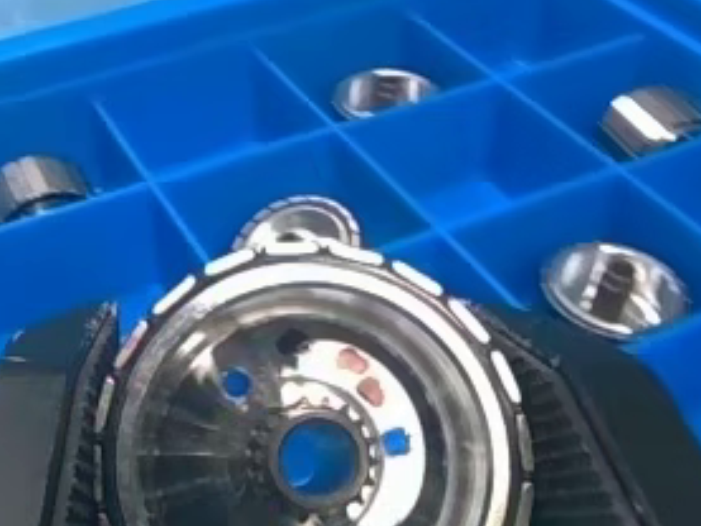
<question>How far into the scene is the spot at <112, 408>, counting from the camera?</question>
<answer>Approximately 8.2 centimetres.</answer>
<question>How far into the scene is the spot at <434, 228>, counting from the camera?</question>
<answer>Approximately 25.9 centimetres.</answer>
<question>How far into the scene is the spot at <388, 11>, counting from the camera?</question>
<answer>Approximately 34.1 centimetres.</answer>
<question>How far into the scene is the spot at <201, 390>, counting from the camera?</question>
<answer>Approximately 8.4 centimetres.</answer>
